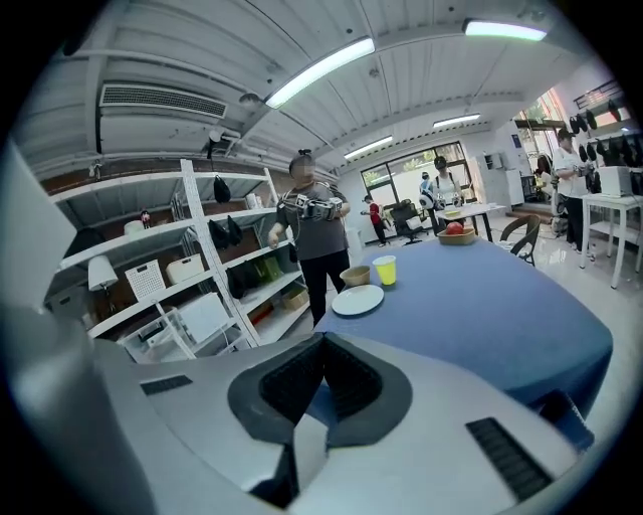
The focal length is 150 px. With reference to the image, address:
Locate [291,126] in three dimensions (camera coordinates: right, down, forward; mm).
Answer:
(-550, -2233, 2041)

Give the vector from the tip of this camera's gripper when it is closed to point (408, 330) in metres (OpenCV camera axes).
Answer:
(0.178, 0.093, 0.161)

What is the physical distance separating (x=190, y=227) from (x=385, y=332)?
150.3 cm

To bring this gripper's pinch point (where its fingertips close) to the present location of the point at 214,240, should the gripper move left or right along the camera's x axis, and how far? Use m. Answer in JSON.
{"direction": "left", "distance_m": 0.869}

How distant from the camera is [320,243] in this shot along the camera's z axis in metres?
1.124

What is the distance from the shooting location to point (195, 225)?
0.930 metres

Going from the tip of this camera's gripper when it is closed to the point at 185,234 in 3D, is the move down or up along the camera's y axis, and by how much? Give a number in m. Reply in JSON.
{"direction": "up", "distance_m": 0.302}

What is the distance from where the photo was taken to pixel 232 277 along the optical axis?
111.3cm

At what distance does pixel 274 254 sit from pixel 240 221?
2.110 feet

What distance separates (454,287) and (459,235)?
0.356 meters

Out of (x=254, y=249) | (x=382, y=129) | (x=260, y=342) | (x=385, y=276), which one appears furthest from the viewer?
(x=382, y=129)

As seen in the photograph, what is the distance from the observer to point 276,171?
2.785m

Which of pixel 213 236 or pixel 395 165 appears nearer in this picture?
pixel 213 236

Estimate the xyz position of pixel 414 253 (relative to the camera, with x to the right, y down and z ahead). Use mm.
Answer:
(422, -21, 647)

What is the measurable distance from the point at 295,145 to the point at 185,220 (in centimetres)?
277.1

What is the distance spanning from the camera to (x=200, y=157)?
4.537 feet

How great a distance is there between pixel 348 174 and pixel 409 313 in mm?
5280

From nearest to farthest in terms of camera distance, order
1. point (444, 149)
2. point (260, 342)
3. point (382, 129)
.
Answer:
1. point (260, 342)
2. point (382, 129)
3. point (444, 149)

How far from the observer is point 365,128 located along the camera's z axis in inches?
98.60

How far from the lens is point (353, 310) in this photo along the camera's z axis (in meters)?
0.391

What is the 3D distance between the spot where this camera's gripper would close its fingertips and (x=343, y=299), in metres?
0.373

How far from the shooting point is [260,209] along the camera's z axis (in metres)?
1.512

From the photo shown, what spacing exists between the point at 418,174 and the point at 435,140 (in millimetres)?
1196

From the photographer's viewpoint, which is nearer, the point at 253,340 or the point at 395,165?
the point at 253,340

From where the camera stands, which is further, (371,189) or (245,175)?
(371,189)

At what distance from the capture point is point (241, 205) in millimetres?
1961

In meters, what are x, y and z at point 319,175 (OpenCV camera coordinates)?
(-0.122, -2.284, 3.850)
